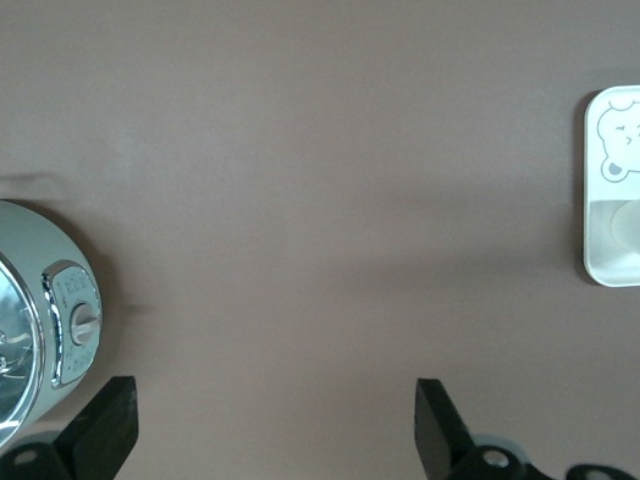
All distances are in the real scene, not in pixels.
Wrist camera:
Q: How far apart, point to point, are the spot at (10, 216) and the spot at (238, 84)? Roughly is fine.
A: Approximately 27 cm.
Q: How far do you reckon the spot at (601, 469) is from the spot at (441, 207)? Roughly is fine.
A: Estimated: 45 cm.
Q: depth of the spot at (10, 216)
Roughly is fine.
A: I'd estimate 46 cm.
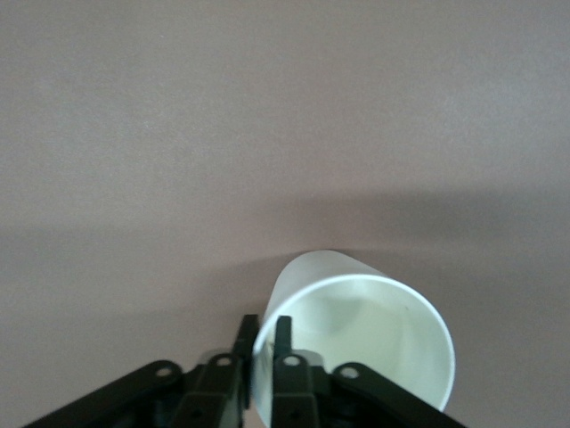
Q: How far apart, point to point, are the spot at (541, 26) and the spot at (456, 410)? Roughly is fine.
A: Approximately 23 cm.
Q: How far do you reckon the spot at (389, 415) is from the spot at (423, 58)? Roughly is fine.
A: Estimated: 18 cm.
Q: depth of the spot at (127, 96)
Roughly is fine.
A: I'd estimate 20 cm.
